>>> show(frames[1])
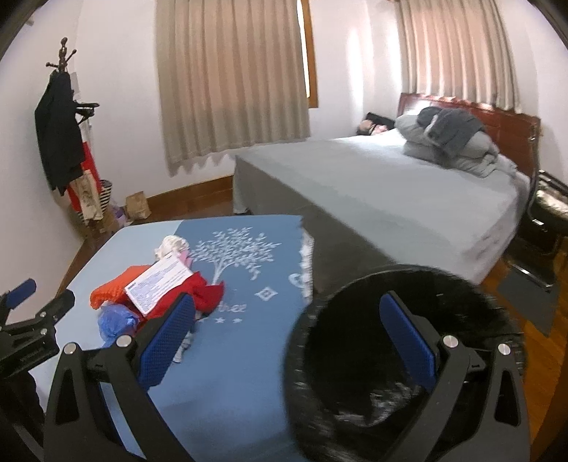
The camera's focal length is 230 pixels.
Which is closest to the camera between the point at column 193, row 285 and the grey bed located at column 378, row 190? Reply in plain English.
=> The point at column 193, row 285.
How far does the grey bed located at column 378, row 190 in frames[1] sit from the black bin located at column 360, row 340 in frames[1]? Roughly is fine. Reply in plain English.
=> 62 cm
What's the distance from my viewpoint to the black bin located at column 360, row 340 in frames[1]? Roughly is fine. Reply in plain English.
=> It's about 32 cm away.
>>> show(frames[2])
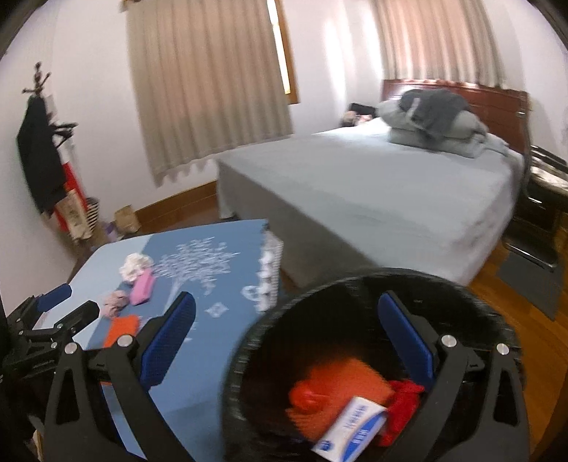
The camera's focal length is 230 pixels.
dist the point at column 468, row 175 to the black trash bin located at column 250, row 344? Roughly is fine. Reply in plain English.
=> It's about 102 cm.
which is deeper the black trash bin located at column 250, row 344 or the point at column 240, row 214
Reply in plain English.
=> My answer is the point at column 240, row 214.
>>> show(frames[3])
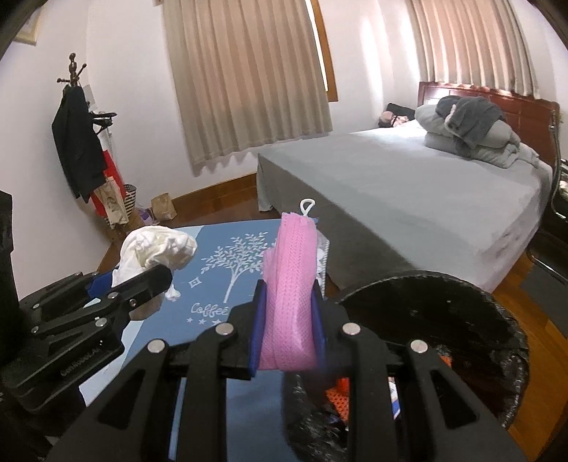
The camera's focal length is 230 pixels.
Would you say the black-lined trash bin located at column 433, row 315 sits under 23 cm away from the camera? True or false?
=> False.
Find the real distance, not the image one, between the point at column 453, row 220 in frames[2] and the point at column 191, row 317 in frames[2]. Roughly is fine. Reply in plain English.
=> The distance is about 61 cm.
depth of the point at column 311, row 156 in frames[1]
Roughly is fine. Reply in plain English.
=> Roughly 133 cm.
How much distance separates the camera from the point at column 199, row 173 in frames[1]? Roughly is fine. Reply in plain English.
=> Maybe 213 cm.
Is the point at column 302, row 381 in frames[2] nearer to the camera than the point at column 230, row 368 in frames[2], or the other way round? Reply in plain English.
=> That would be the point at column 230, row 368 in frames[2].
